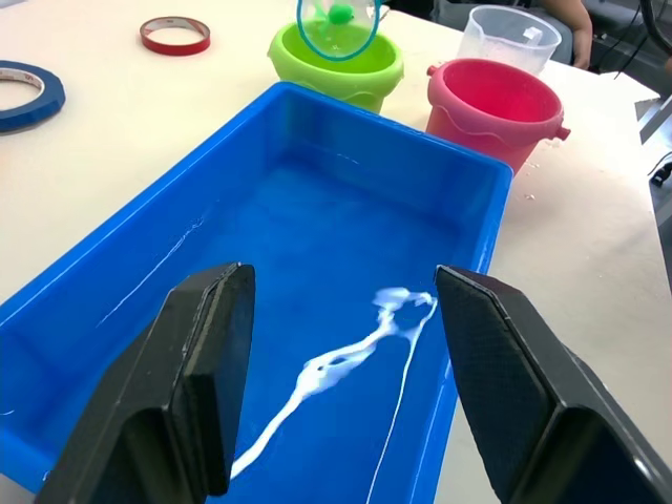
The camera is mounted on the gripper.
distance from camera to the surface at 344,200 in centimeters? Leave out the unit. 31.9
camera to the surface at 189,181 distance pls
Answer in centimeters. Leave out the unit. 23.6
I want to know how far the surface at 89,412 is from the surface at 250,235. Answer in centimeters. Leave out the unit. 22.9
